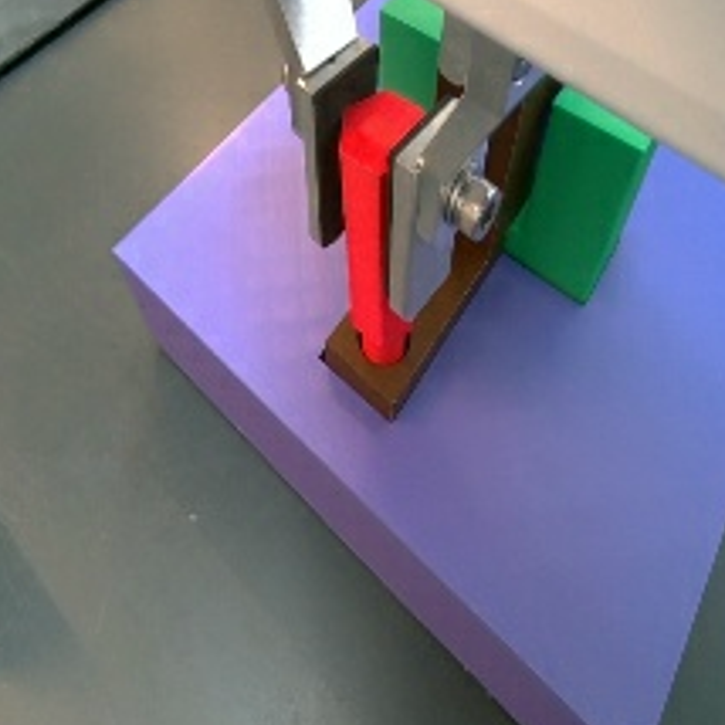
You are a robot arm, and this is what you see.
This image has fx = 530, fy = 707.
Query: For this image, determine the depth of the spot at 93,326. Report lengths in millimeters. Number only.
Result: 270
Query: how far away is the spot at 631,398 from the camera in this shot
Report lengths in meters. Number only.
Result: 0.185
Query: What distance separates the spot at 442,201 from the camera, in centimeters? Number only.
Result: 11.7
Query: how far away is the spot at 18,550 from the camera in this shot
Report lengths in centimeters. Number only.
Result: 22.1
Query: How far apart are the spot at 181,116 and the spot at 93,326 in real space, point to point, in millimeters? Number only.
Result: 129
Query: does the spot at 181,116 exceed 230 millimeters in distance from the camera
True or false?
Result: True.
